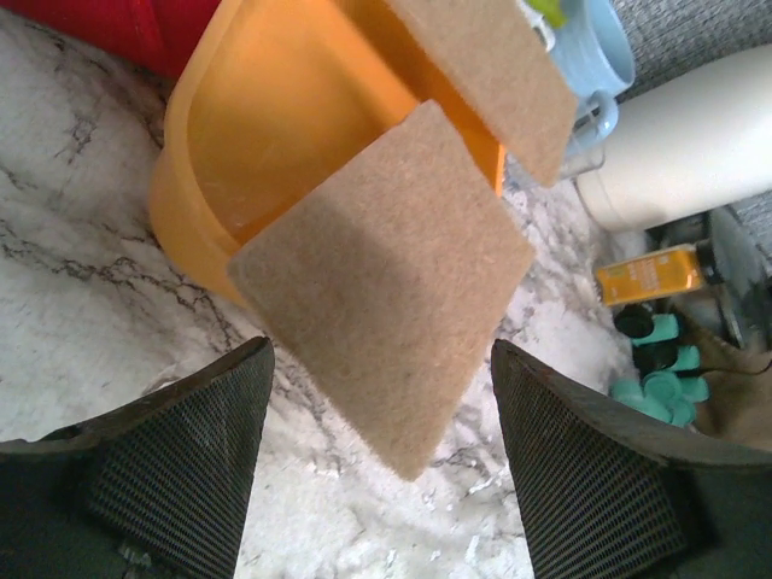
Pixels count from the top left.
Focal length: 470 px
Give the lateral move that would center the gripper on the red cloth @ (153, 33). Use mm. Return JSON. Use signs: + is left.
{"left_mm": 82}

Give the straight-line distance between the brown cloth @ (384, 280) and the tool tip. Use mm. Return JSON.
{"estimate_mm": 35}

